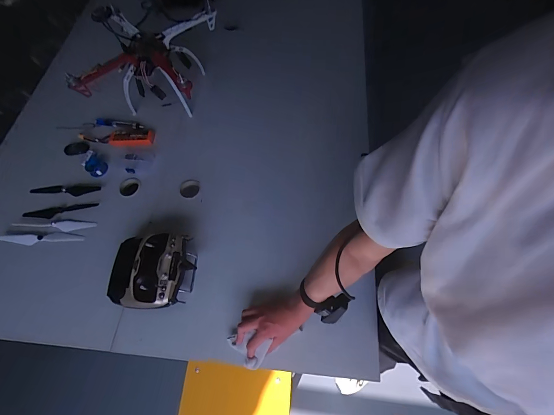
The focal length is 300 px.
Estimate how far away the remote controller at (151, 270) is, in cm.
72.3
